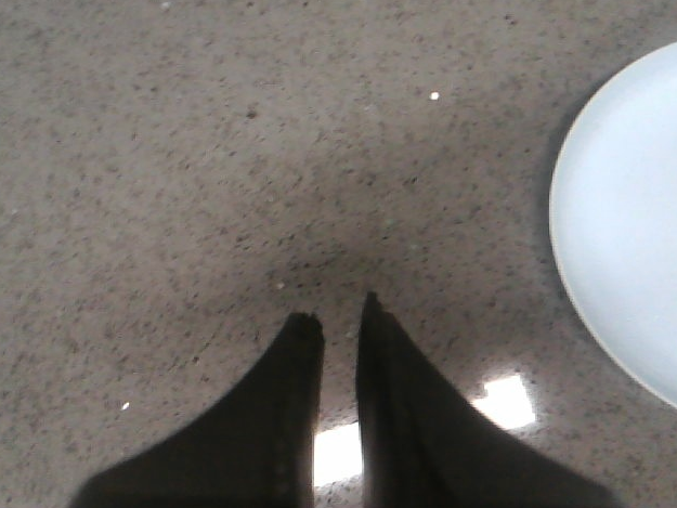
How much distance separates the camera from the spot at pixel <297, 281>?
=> Approx. 27.1 cm.
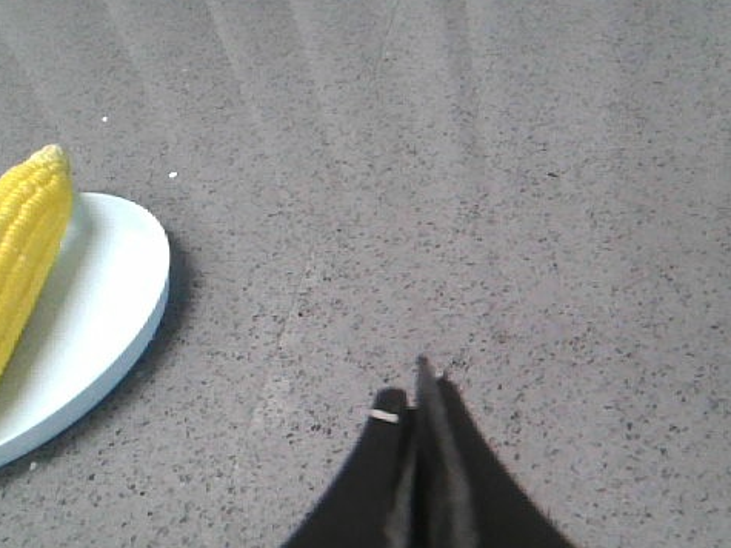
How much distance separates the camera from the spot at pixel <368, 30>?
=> Approx. 57.7 cm.
